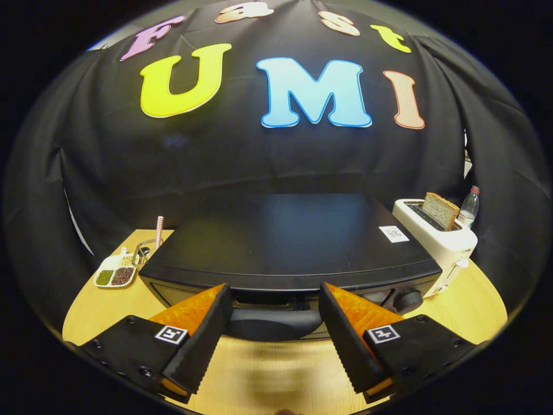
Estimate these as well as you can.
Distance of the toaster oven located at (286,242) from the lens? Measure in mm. 196 mm.
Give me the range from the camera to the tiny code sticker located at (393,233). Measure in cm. 19.7 cm.
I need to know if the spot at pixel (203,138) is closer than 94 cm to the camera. Yes.
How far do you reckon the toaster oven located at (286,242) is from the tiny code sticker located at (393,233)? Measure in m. 0.136 m.
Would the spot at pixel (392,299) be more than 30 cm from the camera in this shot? No.
